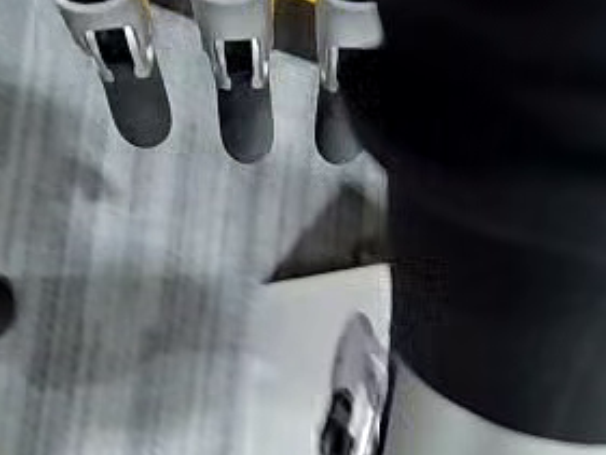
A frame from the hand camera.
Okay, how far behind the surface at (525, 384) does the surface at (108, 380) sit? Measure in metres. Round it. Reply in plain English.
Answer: Measured from the camera, the surface at (108, 380) sits behind the surface at (525, 384) by 0.53 m.
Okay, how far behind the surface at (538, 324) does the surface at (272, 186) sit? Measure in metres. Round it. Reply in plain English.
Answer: Measured from the camera, the surface at (272, 186) sits behind the surface at (538, 324) by 0.63 m.
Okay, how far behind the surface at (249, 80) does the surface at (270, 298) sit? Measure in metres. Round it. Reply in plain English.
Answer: Measured from the camera, the surface at (270, 298) sits behind the surface at (249, 80) by 0.46 m.
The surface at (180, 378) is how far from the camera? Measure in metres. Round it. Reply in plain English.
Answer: The distance between the camera and the surface at (180, 378) comes out to 0.61 m.
